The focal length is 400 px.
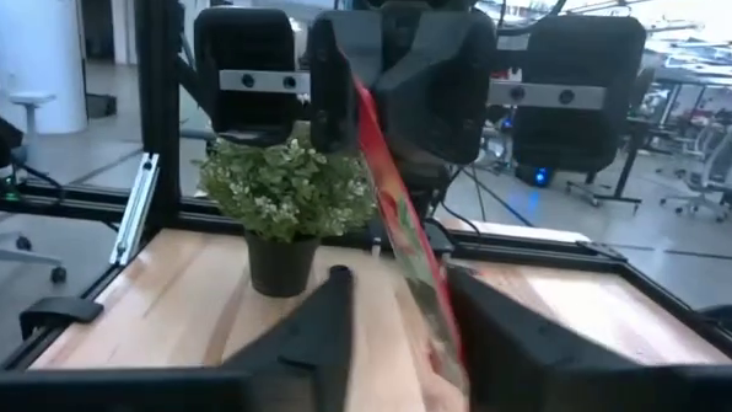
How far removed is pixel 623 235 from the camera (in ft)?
10.598

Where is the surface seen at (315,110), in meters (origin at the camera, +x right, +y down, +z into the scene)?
(-0.022, -0.041, 0.170)

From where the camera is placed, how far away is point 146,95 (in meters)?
0.500

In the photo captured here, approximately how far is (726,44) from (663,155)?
3.546 feet

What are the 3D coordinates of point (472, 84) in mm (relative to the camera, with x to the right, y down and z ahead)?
(41, -47, 157)

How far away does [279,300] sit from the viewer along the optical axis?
0.443 meters

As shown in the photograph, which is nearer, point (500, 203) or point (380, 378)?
point (380, 378)

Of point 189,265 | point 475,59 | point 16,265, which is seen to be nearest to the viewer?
point 475,59

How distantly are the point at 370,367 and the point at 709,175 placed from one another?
4.992 metres

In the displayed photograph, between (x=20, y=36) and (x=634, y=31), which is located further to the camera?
(x=20, y=36)

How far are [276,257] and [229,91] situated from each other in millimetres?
252

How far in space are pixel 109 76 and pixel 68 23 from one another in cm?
163.6

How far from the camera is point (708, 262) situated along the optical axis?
3075 mm

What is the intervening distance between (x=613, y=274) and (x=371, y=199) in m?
0.485

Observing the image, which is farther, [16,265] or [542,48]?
[16,265]

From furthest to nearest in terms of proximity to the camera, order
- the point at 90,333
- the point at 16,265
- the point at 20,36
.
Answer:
1. the point at 20,36
2. the point at 16,265
3. the point at 90,333

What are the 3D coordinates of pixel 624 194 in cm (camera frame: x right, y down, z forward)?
(273.0, -11.6, 421.5)

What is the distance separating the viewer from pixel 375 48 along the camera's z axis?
0.149 meters

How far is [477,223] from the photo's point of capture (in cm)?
76.4

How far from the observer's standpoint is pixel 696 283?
2.699 metres

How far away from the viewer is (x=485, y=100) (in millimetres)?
159

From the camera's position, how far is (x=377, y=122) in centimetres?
10.5

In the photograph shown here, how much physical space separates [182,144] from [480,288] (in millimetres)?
550
